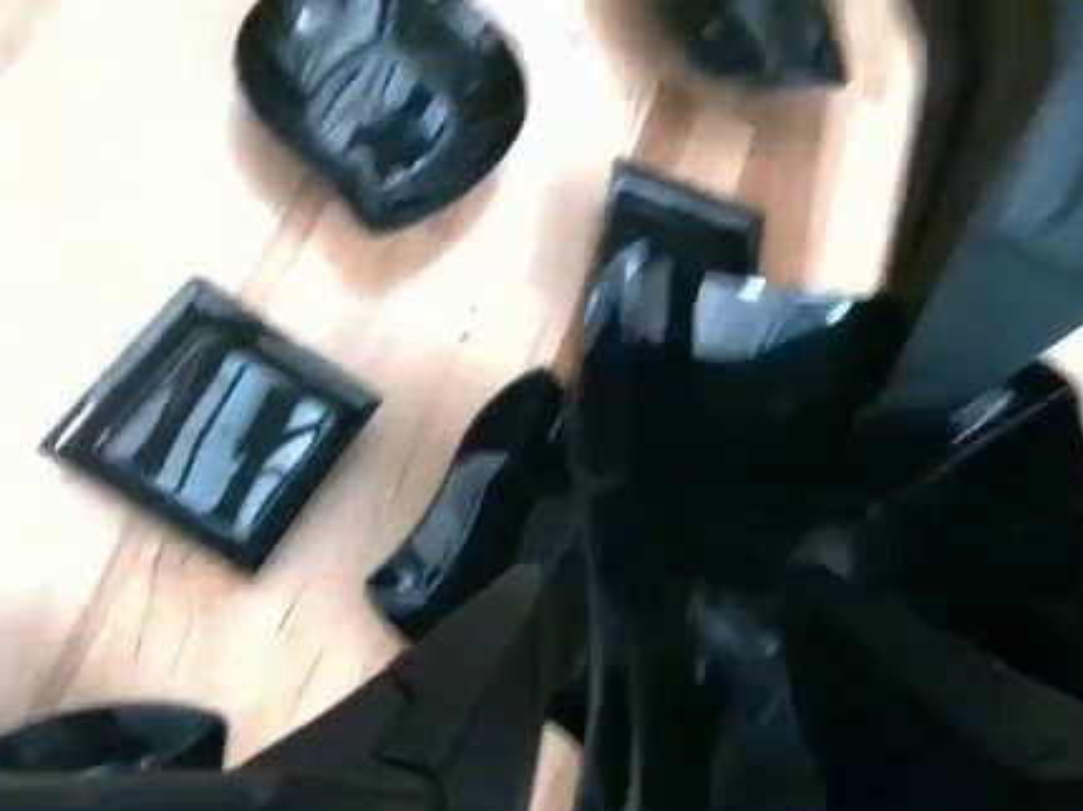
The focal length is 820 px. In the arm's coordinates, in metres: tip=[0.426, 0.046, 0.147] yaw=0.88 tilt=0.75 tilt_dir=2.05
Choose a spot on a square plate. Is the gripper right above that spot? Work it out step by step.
Square plate: at (217, 419)
Going straight down, the gripper lands at: (460, 664)
Offset right in the image ≈ -0.074 m
Offset up in the image ≈ 0.063 m
Image right, in the arm's axes = (cos(yaw), sin(yaw)) = (cos(0.88), sin(0.88)) = (0.637, 0.771)
Image up, in the arm's axes = (-sin(yaw), cos(yaw)) = (-0.771, 0.637)
Move = offset right × image right + offset up × image up = -0.074 × (0.637, 0.771) + 0.063 × (-0.771, 0.637) = (-0.096, -0.017) m
New position = tip + move = (0.426, 0.046) + (-0.096, -0.017) = (0.330, 0.029) m
Length of the move = √((-0.096)² + (-0.017)²) = 0.097 m
Lined up (within 0.02 m)? 0.097 ≥ 0.02, so no
